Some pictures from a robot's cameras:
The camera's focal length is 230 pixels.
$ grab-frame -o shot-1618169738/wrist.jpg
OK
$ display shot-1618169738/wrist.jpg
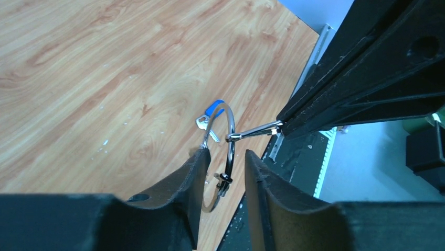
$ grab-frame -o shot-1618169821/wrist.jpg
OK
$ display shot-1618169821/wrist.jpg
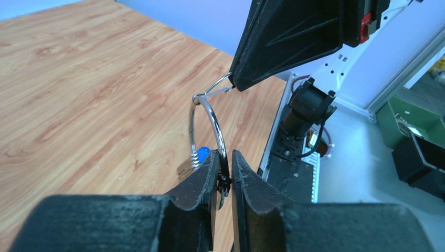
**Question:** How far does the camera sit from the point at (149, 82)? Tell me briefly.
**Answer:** 551mm.

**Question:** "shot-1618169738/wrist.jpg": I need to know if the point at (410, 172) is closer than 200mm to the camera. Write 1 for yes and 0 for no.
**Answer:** 0

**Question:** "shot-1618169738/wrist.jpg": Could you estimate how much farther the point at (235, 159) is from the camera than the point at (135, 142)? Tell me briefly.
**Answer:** Estimated 55mm.

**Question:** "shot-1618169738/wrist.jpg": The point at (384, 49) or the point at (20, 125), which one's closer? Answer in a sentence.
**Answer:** The point at (384, 49) sits closer.

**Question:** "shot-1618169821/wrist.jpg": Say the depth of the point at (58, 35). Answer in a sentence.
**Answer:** The camera is 570mm from the point at (58, 35).

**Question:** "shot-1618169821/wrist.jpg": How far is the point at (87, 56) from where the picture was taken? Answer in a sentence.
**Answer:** It's roughly 548mm from the lens.

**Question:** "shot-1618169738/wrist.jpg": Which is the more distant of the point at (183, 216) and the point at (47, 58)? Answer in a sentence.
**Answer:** The point at (47, 58) lies farther out.

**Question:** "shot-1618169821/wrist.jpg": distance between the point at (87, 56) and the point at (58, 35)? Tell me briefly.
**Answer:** Roughly 108mm.

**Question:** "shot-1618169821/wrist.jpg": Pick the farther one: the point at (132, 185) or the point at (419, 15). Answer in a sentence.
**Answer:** The point at (419, 15) sits farther back.

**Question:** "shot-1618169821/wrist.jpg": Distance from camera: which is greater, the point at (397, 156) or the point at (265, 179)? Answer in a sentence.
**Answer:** I think the point at (397, 156).

